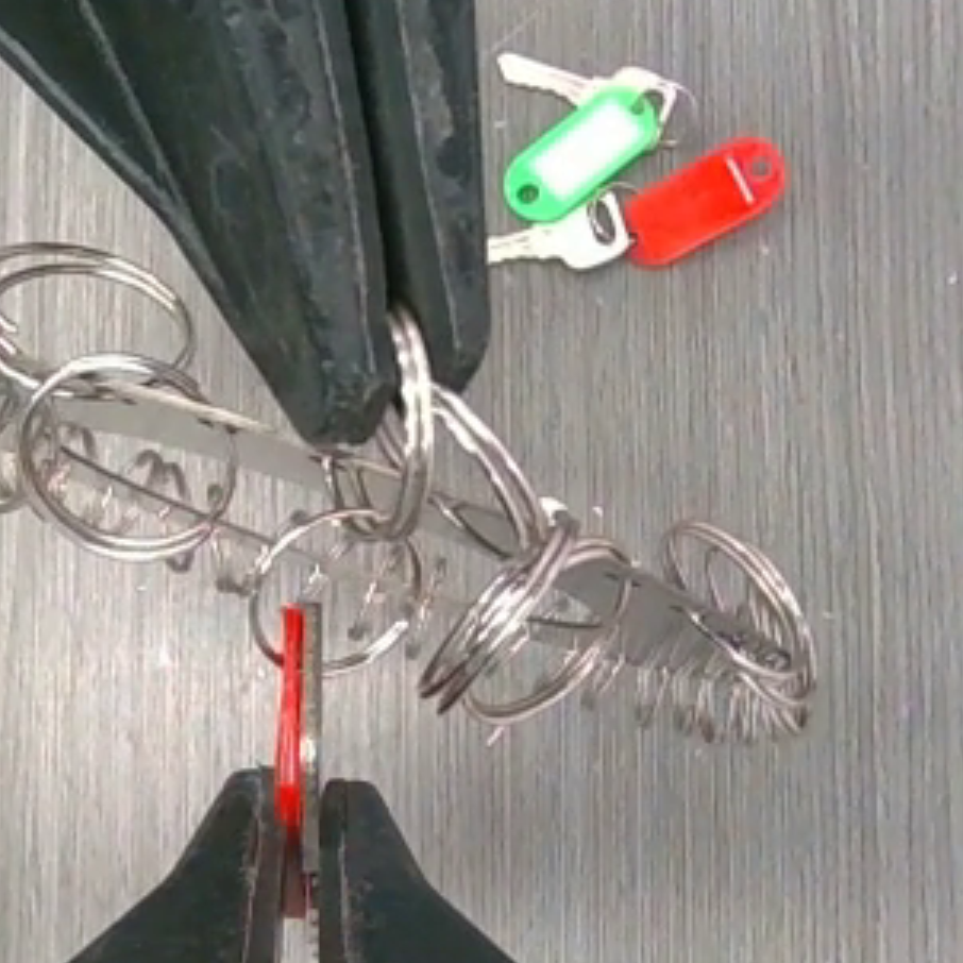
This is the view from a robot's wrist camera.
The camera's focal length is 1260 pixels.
If x increases rightward in the image, is the image x of the green key @ (x=569, y=164) minus the image x of the red key tag @ (x=731, y=186) negative or positive?
Negative
For the red key tag @ (x=731, y=186) to be deleted by the crop, which half of the frame should be trimmed off, right or left?
Right
